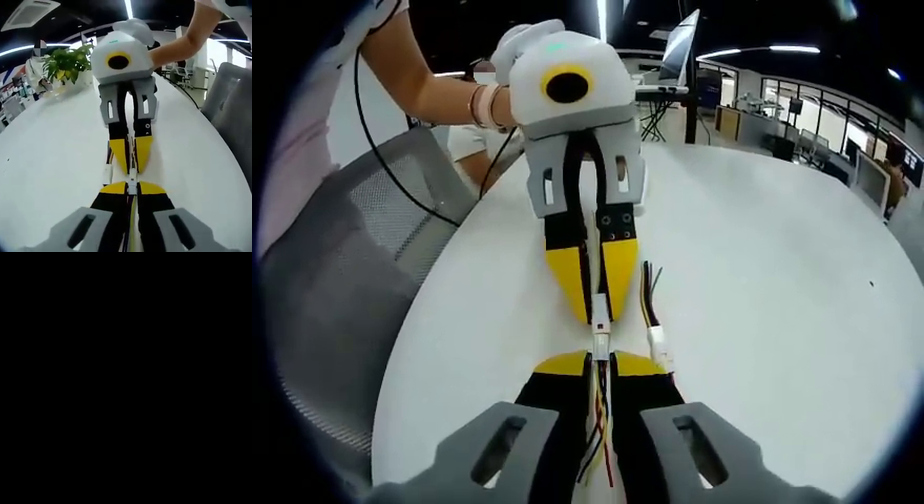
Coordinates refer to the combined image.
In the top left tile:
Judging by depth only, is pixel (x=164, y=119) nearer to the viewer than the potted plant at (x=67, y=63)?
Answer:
Yes
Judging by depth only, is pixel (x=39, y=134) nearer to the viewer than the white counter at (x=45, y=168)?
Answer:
No
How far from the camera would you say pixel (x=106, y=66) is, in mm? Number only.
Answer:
113
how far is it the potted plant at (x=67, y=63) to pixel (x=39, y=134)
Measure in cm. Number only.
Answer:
41.8
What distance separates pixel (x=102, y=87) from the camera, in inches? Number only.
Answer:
6.0
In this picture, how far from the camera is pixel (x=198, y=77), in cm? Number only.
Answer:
268.0
